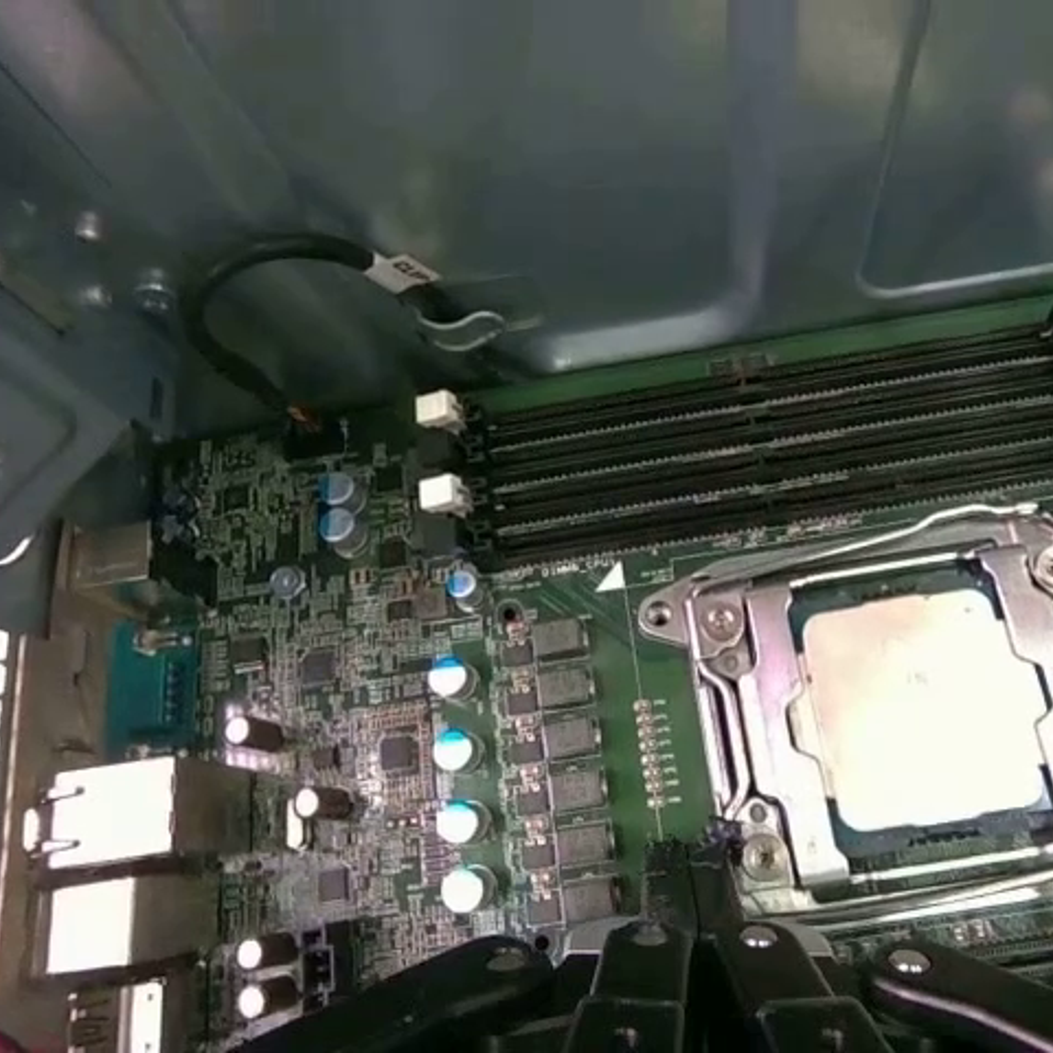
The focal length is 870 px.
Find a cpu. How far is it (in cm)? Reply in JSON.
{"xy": [922, 707], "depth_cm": 16.9}
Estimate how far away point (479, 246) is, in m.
0.170
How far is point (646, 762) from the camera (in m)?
0.177
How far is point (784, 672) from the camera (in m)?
0.175
